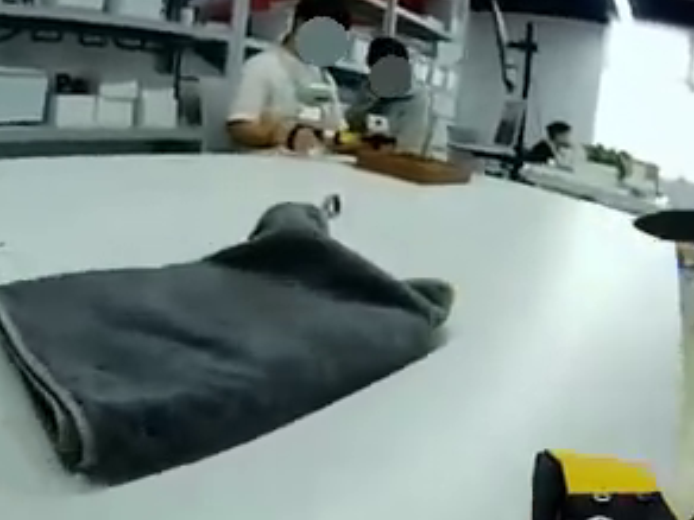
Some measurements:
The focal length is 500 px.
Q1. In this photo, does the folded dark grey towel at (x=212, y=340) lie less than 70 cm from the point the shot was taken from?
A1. Yes.

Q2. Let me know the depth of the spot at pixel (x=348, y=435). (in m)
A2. It's 0.276 m away.

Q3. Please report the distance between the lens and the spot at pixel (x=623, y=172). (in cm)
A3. 355.8 cm or so.

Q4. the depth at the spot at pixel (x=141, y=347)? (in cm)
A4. 26.7 cm, roughly.

